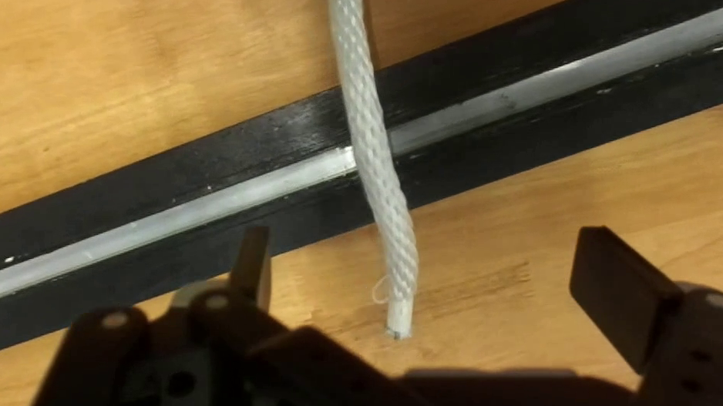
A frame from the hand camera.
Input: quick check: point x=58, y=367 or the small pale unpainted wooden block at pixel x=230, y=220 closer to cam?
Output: not in this picture
Input: distance from camera to the pale groove at pixel x=256, y=193? (Unit: meters) Number only.
Output: 0.273
